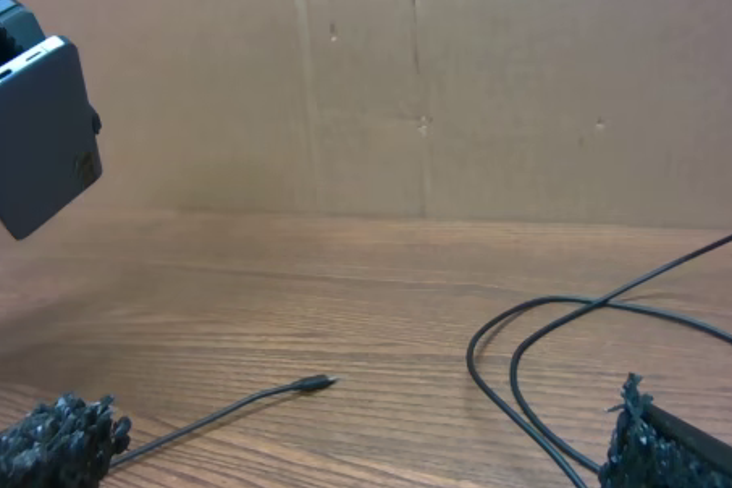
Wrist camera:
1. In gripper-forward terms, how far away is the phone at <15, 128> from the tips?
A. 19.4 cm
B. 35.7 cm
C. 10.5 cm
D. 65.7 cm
A. 19.4 cm
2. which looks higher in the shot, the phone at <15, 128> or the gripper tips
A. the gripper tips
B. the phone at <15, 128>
B. the phone at <15, 128>
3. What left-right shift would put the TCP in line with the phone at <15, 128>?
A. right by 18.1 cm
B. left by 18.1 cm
B. left by 18.1 cm
